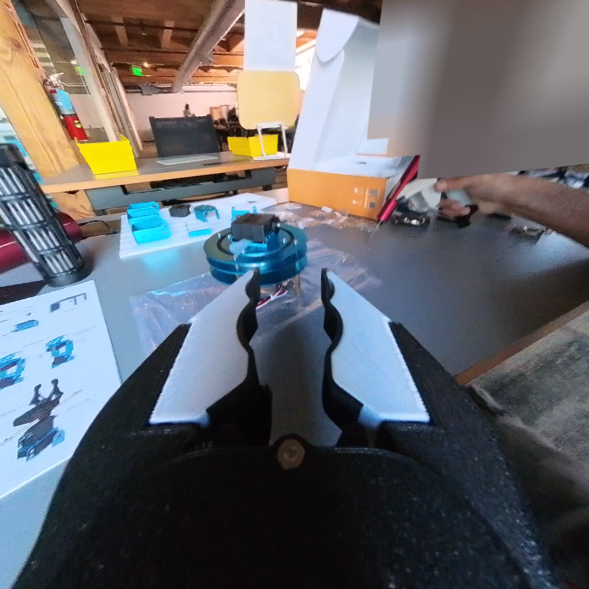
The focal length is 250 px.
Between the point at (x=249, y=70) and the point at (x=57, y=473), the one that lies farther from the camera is the point at (x=249, y=70).
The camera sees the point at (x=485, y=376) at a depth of 106.5 cm.
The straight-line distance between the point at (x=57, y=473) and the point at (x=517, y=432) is 51.2 cm.
